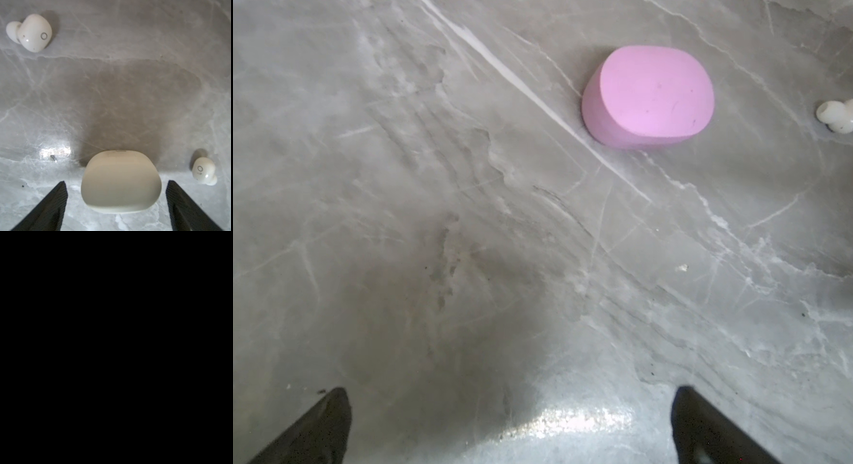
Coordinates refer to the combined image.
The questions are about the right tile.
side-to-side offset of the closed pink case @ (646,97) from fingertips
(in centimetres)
6.3 centimetres to the right
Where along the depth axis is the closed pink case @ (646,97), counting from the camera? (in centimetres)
Around 14.3 centimetres
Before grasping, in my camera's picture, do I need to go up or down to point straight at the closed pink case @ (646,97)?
Up
